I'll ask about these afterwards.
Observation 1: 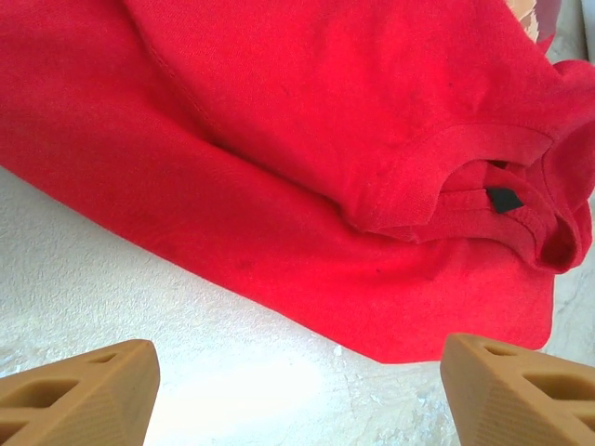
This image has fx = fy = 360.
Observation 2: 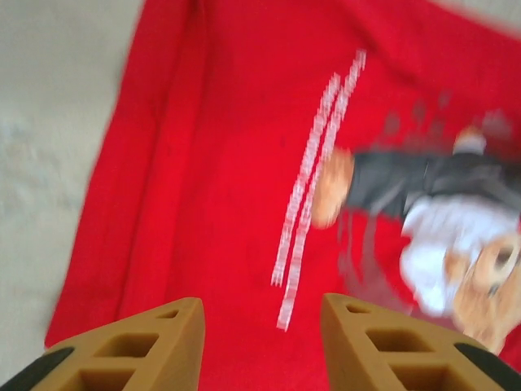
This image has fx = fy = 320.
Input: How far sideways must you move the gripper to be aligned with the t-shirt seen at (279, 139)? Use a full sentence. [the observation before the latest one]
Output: The sideways correction needed to align the end effector with the t-shirt seen at (279, 139) is 0.007 meters to the left.
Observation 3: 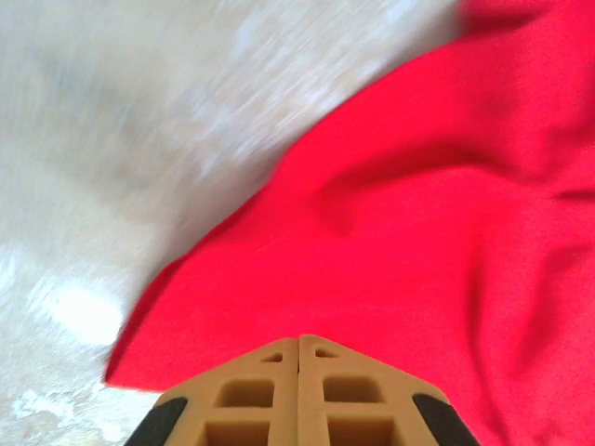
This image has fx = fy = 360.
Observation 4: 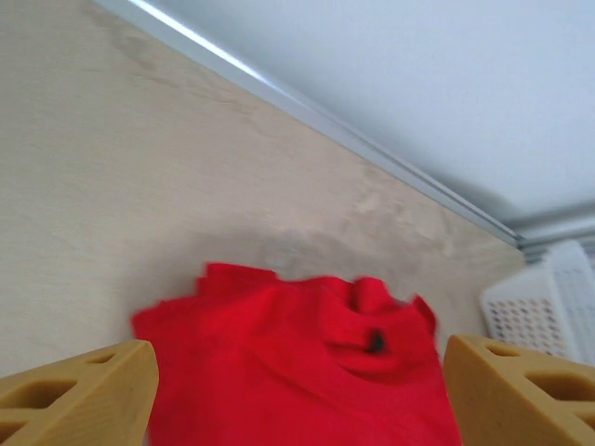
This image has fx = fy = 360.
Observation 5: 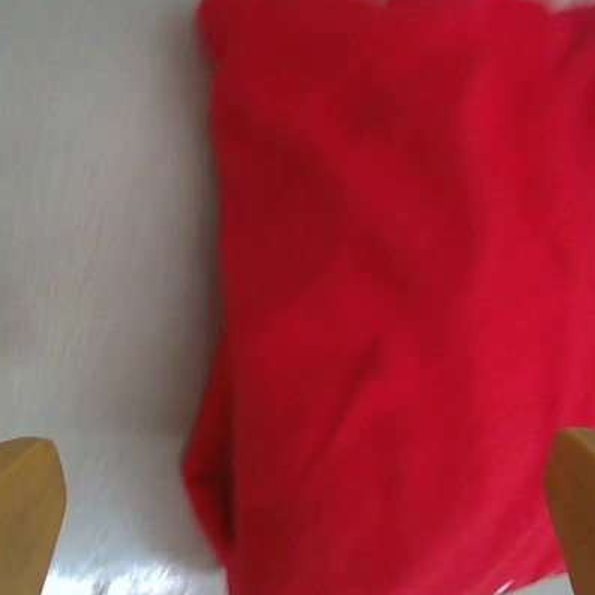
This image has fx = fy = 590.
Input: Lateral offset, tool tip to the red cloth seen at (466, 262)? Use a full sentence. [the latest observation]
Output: The side-to-side move that centers the gripper on the red cloth seen at (466, 262) is 0.036 meters to the right.
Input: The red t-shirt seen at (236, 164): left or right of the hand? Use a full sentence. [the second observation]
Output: To bring the tool in line with the red t-shirt seen at (236, 164), nudge it left.
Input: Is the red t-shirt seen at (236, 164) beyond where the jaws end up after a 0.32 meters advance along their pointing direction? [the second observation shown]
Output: nope
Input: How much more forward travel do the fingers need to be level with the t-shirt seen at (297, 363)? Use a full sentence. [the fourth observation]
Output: The forward distance from the fingertips along the tool axis to the t-shirt seen at (297, 363) is 0.087 meters.
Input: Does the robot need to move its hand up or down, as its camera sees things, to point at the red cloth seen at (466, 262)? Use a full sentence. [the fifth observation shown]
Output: In the wrist camera frame, the gripper points at the red cloth seen at (466, 262) by going up.
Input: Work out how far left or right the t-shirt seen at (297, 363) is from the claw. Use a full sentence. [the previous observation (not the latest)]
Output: The left/right gap between the gripper fingers and the t-shirt seen at (297, 363) measures 0.001 meters to the right.
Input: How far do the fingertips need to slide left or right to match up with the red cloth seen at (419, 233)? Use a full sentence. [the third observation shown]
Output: To be in line with the red cloth seen at (419, 233), the fingertips should slide 0.055 meters to the right.
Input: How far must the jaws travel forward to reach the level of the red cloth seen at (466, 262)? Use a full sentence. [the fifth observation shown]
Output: Measured along the approach axis, the fingertips are short of the red cloth seen at (466, 262) by 0.041 meters.
